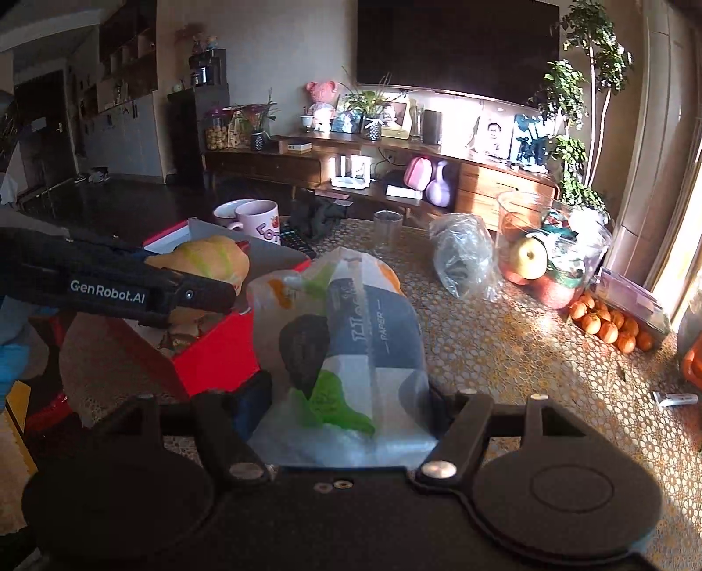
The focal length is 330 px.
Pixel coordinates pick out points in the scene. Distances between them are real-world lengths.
What distance separates the spot at pixel 114,244 from the spot at pixel 163,137?
3201 millimetres
What distance separates the spot at pixel 509,102 from the spot at pixel 143,299?
1936 millimetres
What distance separates the spot at pixel 432,512 from the spot at pixel 286,415?
69 millimetres
Between the spot at pixel 563,344 and the spot at pixel 143,299, which is further from where the shot was taken?
the spot at pixel 563,344
Tell me how far into the scene the spot at pixel 509,102 sits, measured from the camera.
1386 millimetres
how far away is the spot at pixel 286,415 from the camera in this shot
105 millimetres
